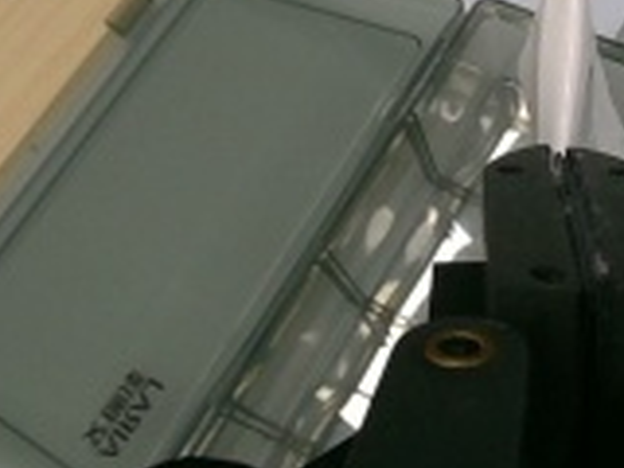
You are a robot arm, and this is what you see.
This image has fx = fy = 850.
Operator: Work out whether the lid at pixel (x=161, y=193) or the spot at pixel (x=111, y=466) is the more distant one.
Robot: the lid at pixel (x=161, y=193)
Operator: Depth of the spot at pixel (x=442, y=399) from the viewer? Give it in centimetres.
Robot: 6.7 centimetres
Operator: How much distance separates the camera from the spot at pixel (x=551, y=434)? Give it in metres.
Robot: 0.080 metres
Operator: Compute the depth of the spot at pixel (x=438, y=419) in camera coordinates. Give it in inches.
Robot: 2.6 inches
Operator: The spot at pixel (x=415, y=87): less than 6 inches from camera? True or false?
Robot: false
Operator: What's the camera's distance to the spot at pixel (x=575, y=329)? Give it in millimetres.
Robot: 81 millimetres
